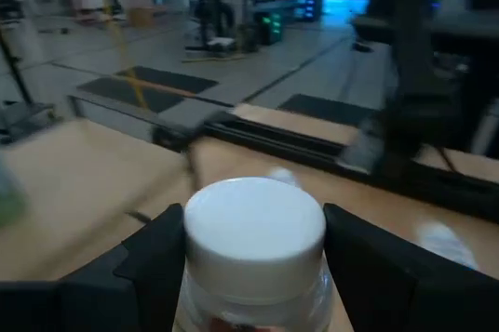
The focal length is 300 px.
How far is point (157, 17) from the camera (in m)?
5.43
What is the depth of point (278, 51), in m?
4.34
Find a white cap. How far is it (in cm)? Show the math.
Position in the image: (253, 217)
Edges: (187, 240), (322, 240)
Span in pixels = 322 - 187 = 135 px
True span ≈ 4.0 cm
Depth = focal length · true span / span in pixels = 300 · 4.0 / 135 = 8.9 cm
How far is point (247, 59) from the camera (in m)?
4.06
